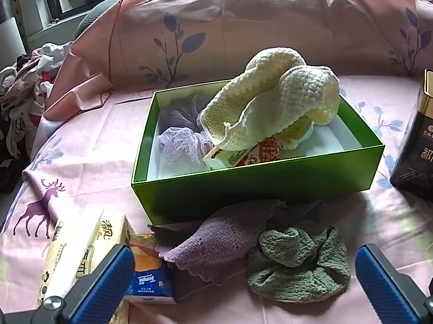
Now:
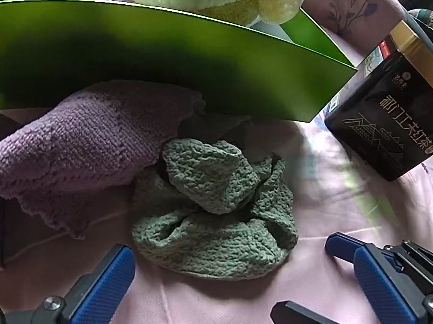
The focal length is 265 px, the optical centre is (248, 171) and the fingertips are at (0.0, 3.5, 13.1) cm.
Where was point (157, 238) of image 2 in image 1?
[259, 282]
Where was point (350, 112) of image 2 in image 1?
[404, 168]
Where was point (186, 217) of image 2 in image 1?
[274, 270]
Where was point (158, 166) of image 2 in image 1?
[258, 246]
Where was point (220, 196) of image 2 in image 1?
[291, 258]
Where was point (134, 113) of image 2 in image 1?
[240, 222]
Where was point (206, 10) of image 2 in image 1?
[273, 137]
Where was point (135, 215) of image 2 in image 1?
[249, 272]
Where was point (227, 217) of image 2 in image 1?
[299, 268]
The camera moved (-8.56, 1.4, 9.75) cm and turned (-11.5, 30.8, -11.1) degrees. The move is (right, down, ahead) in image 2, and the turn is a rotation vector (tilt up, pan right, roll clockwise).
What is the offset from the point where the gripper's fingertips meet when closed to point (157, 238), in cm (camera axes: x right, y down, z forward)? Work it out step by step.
In image 1: (259, 282)
Lens distortion: small
With the camera's turn undone = (259, 282) rotated by (11.5, -30.8, 11.1) degrees = (90, 220)
Parallax in x = 90 - 157 = -67 px
Pixels from centre = 90 - 248 = -158 px
Depth = (focal length × move right - pixels from centre × move ahead) / parallax = (265 × (-8.56) - (-158) × 9.75) / (-67) = (-2268.4 - (-1540.5)) / (-67) = -727.9 / (-67) = 10.9 cm
Right of the camera ≈ -4.0 cm
Down from the camera ≈ 2.9 cm
Offset = (right, down, depth) - fingertips = (-4.0, 2.9, 10.9) - (0.0, 3.5, 13.1) = (-4.0, -0.6, -2.2) cm
Would the fingertips close on that exact spot? maybe
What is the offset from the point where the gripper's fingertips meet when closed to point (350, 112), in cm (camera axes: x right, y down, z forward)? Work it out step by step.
In image 1: (404, 168)
Lens distortion: too large to triangulate
Depth ≈ 26.3 cm
Right of the camera ≈ 10.9 cm
Down from the camera ≈ -6.3 cm
Offset = (right, down, depth) - fingertips = (10.9, -6.3, 26.3) - (0.0, 3.5, 13.1) = (10.9, -9.8, 13.2) cm
Would the fingertips close on that exact spot? no
